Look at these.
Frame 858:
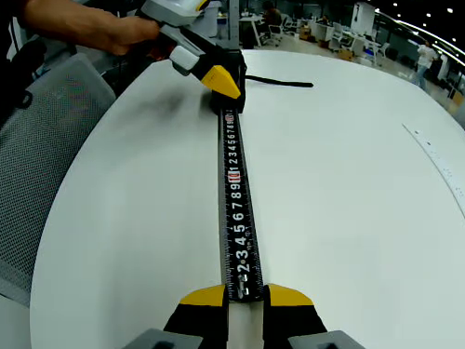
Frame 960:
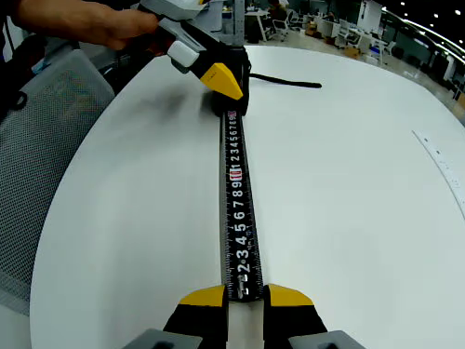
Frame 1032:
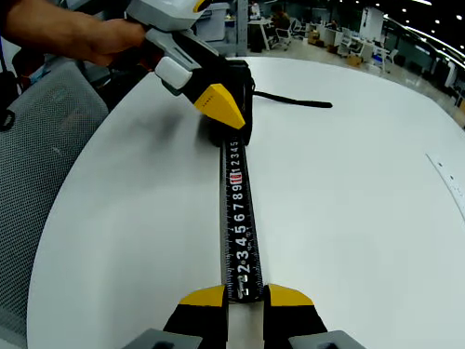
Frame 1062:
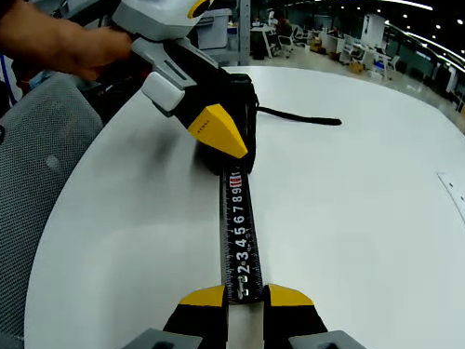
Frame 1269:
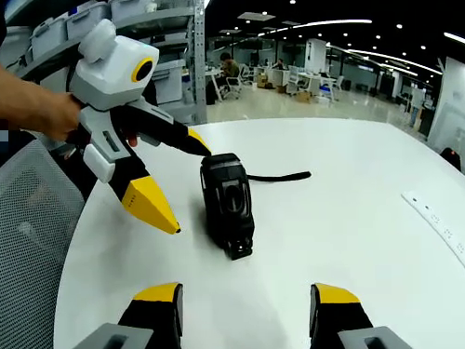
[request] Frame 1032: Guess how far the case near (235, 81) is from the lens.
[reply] Roughly 7.7 in from the viewpoint.
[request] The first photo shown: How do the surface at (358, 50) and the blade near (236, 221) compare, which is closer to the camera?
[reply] The blade near (236, 221) is the nearer one.
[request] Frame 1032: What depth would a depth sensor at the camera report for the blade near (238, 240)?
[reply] Around 4.9 in.
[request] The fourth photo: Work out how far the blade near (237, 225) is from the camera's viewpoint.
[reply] Approximately 5.2 in.
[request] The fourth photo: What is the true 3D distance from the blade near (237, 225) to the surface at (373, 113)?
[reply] My estimate is 15.0 in.
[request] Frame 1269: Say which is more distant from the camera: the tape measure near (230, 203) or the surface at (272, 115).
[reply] the surface at (272, 115)
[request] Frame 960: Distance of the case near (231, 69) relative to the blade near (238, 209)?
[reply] I'd say 6.6 in.
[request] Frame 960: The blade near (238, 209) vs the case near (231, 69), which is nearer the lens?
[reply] It's the blade.
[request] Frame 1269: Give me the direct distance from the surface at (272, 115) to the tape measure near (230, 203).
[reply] Just about 126.3 in.
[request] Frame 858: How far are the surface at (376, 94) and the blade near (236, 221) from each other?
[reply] roughly 18.3 in
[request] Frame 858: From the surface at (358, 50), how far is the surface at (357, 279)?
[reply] About 195.0 in apart.
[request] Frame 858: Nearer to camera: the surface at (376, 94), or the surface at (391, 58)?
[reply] Looks like the surface at (376, 94).
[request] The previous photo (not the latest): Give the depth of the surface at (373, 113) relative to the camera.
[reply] Close to 12.5 in.
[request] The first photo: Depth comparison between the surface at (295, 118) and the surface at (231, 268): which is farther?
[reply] The surface at (295, 118) is farther.
